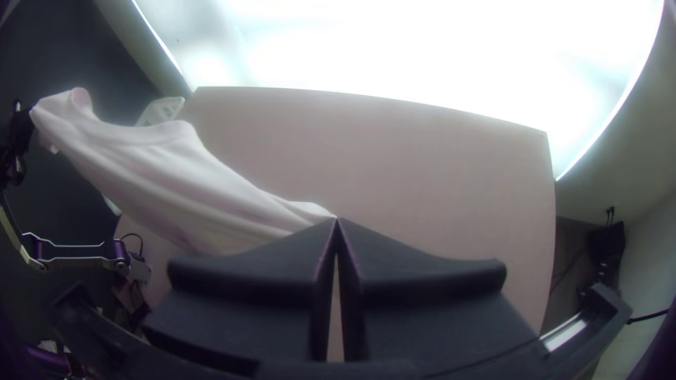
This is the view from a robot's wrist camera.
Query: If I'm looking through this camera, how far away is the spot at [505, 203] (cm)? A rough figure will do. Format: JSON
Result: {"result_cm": 39}
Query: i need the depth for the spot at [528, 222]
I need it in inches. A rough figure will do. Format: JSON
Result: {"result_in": 14}
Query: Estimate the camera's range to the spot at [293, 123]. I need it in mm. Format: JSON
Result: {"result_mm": 612}
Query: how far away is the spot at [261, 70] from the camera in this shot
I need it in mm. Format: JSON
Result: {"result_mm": 841}
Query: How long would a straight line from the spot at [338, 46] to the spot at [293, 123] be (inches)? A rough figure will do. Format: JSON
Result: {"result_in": 10}
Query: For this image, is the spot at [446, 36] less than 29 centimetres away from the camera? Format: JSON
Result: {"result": false}
